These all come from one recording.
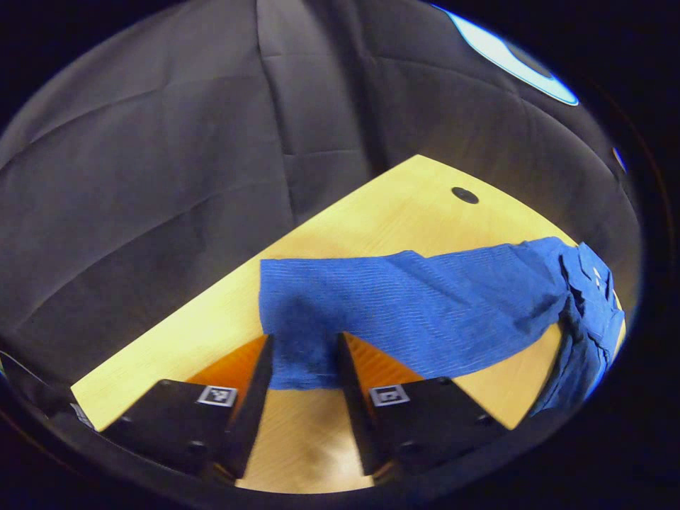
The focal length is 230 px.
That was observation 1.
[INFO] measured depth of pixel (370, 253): 22.6 cm
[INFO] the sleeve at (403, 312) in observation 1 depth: 17.8 cm
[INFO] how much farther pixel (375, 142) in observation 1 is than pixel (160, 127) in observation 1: 24.9 cm
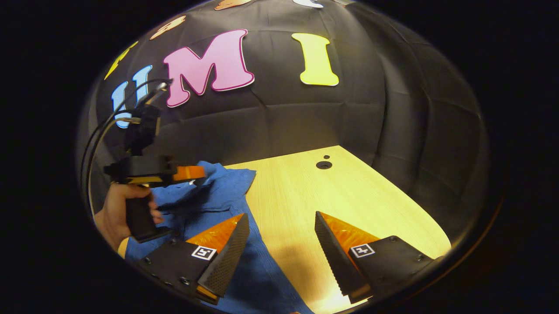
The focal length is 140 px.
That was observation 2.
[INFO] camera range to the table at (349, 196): 27.2 cm
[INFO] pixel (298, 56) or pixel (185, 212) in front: pixel (185, 212)
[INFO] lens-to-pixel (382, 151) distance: 58.1 cm
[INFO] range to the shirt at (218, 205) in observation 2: 31.1 cm
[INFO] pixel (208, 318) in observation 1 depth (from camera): 15.5 cm
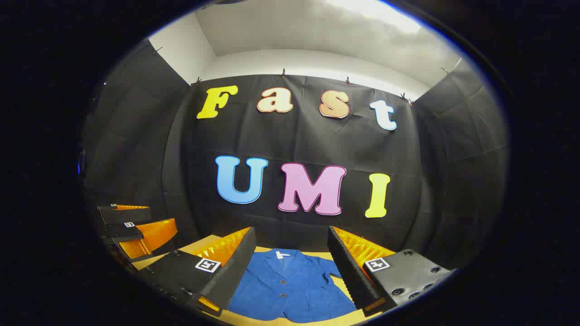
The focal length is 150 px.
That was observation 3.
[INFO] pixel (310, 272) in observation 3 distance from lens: 49.3 cm
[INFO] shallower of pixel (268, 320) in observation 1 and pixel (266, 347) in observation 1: pixel (266, 347) in observation 1
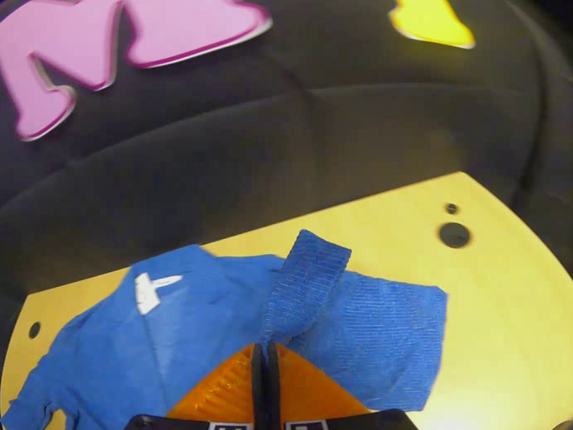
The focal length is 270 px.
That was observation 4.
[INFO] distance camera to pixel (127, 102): 27.3 cm
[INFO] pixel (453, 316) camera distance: 22.8 cm
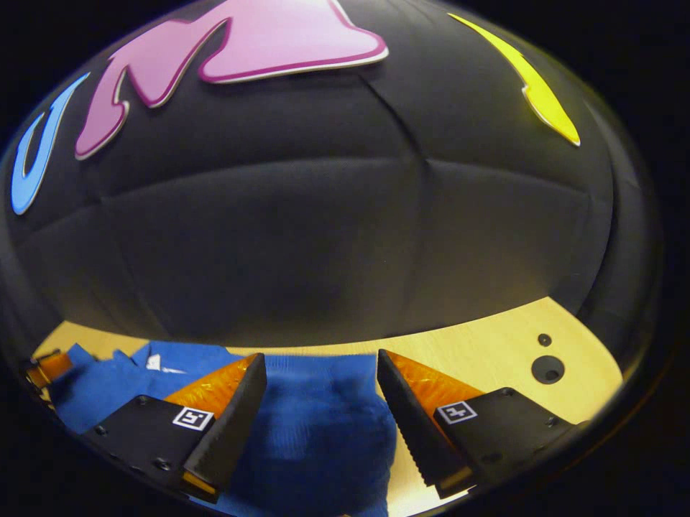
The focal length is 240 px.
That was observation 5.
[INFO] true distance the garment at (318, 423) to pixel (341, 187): 22.9 cm
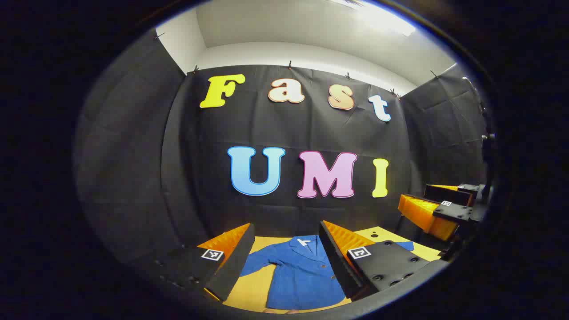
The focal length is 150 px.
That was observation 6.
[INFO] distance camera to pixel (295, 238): 74.3 cm
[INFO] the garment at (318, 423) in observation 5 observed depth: 15.3 cm
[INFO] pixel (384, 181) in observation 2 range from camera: 28.1 cm
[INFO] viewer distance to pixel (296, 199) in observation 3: 81.3 cm
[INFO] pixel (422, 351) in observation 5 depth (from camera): 23.6 cm
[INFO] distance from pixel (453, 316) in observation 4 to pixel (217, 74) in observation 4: 41.6 cm
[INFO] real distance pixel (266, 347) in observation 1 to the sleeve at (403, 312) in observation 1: 11.3 cm
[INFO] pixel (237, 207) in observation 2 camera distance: 29.5 cm
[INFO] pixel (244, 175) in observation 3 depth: 85.0 cm
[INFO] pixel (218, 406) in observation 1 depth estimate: 5.6 cm
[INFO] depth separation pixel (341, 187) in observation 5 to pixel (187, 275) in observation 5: 3.0 cm
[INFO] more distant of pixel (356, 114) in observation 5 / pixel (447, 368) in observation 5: pixel (447, 368) in observation 5
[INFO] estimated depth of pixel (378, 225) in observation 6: 84.5 cm
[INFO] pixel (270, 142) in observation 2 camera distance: 53.8 cm
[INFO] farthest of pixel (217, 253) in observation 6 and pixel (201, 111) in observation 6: pixel (201, 111) in observation 6
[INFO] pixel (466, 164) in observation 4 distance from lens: 43.7 cm
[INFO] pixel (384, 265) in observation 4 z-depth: 31.6 cm
